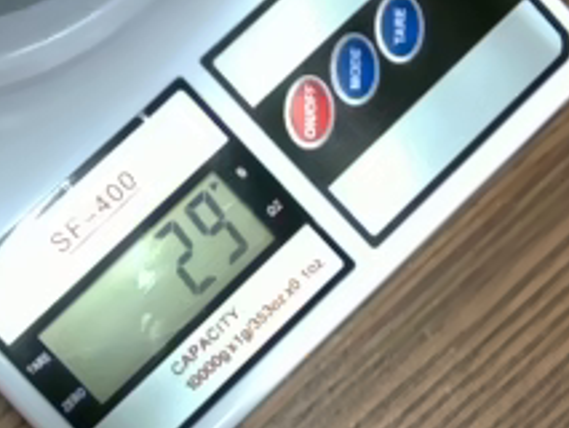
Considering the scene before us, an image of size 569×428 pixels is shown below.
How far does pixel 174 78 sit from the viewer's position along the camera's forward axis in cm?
18.9

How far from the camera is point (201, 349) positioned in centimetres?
18.0

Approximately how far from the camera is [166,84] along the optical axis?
188 mm

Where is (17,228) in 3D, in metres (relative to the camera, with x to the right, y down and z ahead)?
(-0.055, 0.003, 0.175)

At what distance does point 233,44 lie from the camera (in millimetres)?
194

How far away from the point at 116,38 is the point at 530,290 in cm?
11.1

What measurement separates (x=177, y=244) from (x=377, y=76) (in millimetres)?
58

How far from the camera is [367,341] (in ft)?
0.669

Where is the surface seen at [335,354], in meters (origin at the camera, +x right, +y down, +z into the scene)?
(0.011, 0.032, 0.202)

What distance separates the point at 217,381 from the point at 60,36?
0.078 metres

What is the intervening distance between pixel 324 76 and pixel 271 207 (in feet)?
0.103

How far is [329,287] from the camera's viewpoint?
0.623 feet

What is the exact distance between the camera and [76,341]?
0.571 ft

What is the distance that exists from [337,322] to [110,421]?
0.174ft

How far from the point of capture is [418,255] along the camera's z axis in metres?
0.211

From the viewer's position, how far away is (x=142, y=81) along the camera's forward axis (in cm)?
18.7

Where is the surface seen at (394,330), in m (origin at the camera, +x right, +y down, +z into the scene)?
(0.025, 0.027, 0.206)

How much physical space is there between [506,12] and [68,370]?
126 mm
